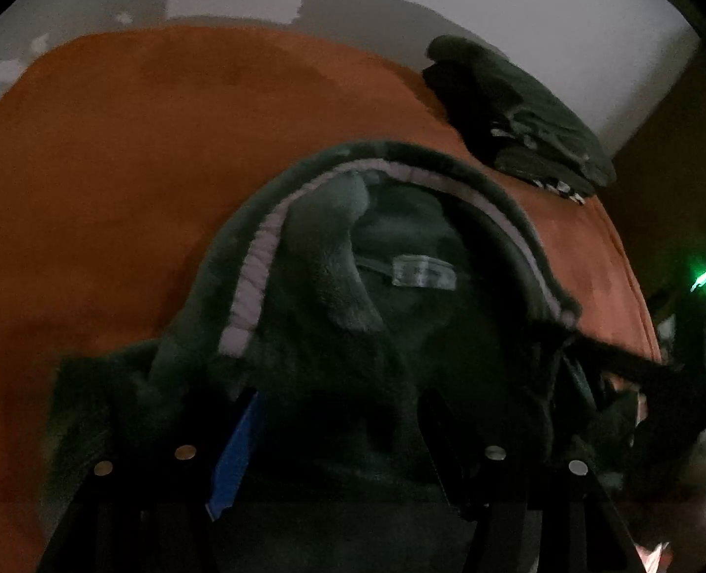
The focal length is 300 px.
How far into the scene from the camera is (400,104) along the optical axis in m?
0.357

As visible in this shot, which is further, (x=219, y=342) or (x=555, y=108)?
(x=555, y=108)

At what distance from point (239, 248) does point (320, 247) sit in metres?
0.036

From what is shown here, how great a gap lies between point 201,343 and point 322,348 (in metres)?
0.048

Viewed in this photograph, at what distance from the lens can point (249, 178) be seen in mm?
200

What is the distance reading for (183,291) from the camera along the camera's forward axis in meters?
0.144

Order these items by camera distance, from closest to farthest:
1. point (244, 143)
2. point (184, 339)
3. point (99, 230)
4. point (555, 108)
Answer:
point (184, 339)
point (99, 230)
point (244, 143)
point (555, 108)

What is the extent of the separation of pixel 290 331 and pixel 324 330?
1.4 centimetres

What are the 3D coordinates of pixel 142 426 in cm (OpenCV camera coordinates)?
(-7.7, 5.0, 8.1)

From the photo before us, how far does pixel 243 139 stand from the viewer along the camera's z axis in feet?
0.733

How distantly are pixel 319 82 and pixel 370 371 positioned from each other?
1.197 feet

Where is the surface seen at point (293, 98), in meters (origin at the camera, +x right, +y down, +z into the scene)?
(-0.063, -0.211, 0.284)

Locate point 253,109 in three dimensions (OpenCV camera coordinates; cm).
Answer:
(-9.6, -17.9, 25.2)

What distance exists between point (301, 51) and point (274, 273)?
1.463ft

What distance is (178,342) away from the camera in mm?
100

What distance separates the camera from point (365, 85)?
14.15 inches

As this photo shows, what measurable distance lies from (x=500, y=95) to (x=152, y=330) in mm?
455

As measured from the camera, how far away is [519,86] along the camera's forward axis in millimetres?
324

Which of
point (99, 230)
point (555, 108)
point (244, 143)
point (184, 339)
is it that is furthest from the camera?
point (555, 108)

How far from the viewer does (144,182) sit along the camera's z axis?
172 mm

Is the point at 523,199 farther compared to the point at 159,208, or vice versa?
the point at 523,199

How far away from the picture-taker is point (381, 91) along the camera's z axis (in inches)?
14.37

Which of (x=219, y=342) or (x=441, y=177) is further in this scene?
(x=441, y=177)
